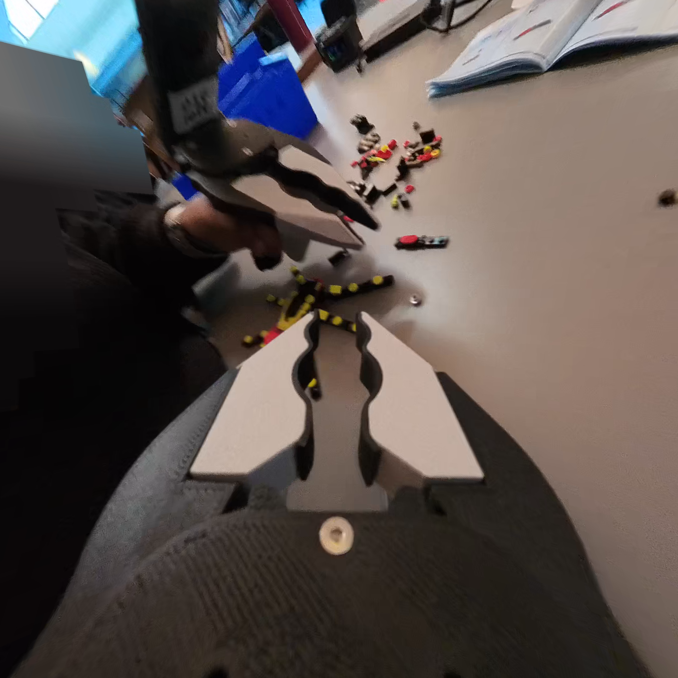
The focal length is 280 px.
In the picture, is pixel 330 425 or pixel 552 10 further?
pixel 552 10

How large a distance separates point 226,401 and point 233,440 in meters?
0.014

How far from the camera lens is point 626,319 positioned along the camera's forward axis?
0.458 ft

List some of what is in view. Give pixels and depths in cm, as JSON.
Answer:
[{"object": "open booklet", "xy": [550, 47], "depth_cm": 25.0}, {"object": "grey table", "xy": [550, 330], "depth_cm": 15.6}, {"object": "black Lego model", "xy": [367, 284], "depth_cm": 24.6}]

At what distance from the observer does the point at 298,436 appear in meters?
0.072

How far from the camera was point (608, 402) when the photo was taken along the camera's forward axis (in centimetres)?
13.0

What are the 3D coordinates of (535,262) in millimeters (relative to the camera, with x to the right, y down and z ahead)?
(123, -48, 178)

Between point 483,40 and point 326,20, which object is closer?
point 483,40

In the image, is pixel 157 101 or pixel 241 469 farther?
pixel 157 101

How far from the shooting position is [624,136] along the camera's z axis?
0.183 m

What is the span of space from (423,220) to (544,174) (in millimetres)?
88

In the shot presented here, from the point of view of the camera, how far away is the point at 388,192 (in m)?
0.299

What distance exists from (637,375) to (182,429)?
183mm

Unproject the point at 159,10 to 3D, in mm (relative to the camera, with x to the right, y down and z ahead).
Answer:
(-94, -173, 150)

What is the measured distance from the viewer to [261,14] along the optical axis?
2.845 metres

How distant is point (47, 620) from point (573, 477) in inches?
10.91

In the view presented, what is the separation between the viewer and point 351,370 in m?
0.219

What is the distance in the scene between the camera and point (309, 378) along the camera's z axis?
4.28 inches
